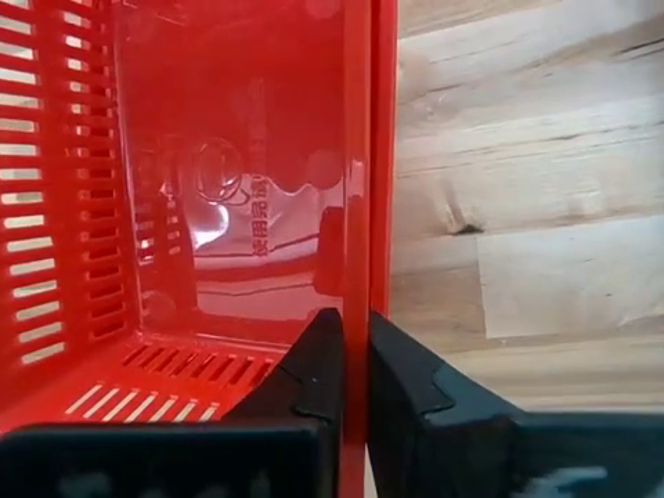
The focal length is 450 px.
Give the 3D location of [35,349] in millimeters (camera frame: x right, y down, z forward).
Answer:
(-109, 37, 157)

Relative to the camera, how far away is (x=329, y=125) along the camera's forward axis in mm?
174

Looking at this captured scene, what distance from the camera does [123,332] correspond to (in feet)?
0.630

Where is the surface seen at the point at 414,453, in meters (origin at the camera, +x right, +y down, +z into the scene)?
(0.011, 0.028, 0.063)

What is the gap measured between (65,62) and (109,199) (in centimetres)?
5.6

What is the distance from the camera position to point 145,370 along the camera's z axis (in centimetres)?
17.6

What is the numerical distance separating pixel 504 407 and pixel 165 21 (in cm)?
19.2

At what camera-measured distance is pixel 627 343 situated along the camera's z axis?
0.612ft

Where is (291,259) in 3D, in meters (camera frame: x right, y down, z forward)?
(-0.017, 0.004, 0.184)

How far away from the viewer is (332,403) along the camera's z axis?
0.062 m

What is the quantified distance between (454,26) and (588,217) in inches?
3.84

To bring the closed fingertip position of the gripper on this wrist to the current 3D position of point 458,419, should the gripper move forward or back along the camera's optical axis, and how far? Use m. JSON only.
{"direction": "back", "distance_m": 0.052}

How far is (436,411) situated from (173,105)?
0.171 meters

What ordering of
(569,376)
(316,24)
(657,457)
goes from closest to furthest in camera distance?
(657,457)
(316,24)
(569,376)

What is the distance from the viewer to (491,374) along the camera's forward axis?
19.8 centimetres

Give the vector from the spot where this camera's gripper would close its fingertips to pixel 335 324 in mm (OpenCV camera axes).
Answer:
(-3, -3, -15)

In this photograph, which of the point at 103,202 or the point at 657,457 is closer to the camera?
the point at 657,457

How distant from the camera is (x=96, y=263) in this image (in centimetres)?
18.2

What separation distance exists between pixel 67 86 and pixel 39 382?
11.4 centimetres

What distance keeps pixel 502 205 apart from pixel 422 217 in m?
0.033

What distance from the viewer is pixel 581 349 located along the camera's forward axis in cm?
19.0

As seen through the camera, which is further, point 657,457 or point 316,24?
point 316,24

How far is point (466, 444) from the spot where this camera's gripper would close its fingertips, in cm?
6.2

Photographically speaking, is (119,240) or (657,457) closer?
(657,457)

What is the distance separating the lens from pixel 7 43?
14.8cm

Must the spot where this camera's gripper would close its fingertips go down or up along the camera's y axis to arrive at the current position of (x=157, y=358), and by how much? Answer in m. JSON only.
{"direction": "down", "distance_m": 0.027}

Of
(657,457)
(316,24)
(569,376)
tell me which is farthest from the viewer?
(569,376)
